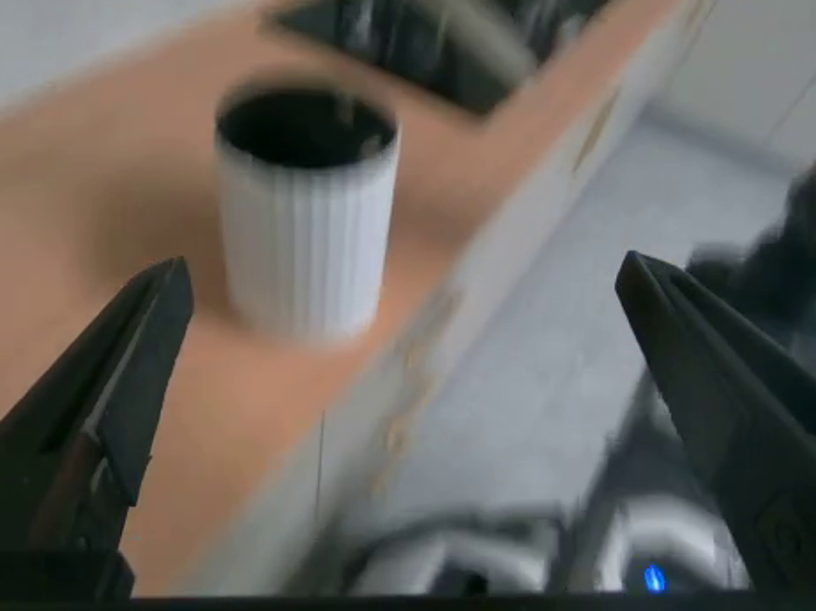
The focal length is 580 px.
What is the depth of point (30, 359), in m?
0.519
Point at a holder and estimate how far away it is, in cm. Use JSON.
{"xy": [306, 205], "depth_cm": 38.6}
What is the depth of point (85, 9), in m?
0.758
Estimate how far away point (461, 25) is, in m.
1.046
